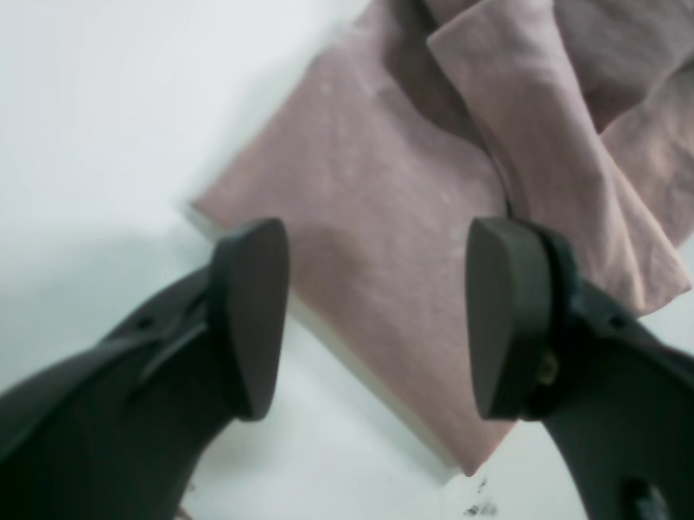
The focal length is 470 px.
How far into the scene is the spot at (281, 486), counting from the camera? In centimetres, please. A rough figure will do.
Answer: 19
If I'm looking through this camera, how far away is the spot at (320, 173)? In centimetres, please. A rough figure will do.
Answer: 20
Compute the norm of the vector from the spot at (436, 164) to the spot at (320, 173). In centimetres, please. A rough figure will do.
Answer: 5
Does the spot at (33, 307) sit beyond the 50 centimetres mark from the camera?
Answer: no
